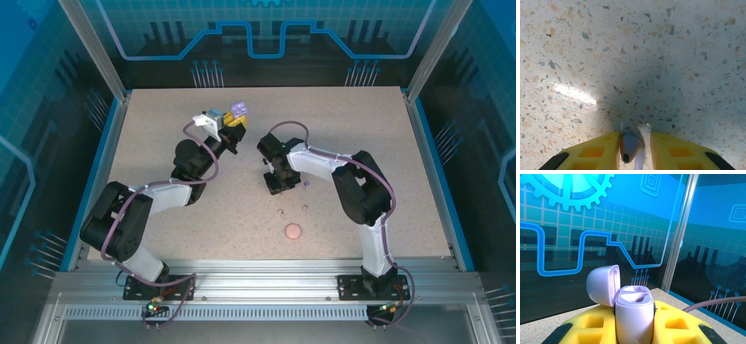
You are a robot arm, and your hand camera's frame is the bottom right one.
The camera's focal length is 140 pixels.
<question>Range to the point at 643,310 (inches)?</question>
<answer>2.7 inches</answer>
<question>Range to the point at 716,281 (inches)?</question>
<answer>26.2 inches</answer>
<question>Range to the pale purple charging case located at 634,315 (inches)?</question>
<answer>2.7 inches</answer>
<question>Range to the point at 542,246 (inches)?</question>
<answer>15.2 inches</answer>
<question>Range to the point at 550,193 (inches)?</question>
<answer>14.4 inches</answer>
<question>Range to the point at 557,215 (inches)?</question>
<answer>15.4 inches</answer>
